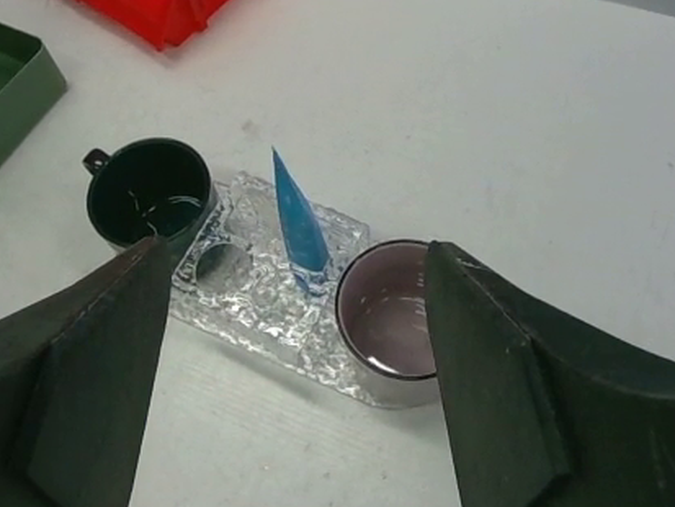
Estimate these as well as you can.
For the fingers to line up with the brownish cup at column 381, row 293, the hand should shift 5.5 centimeters right.
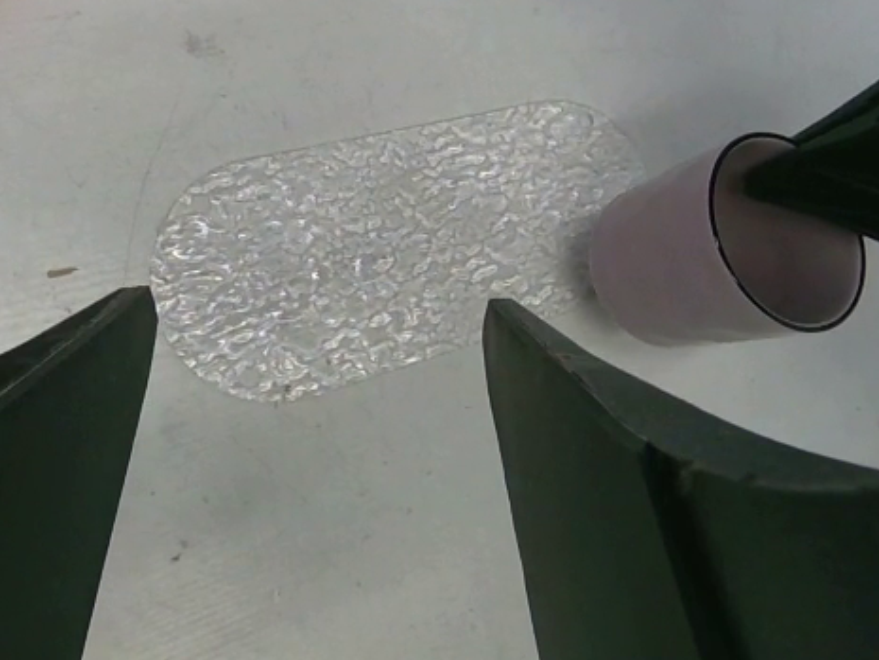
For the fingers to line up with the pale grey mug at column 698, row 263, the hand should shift 15.3 centimeters right.
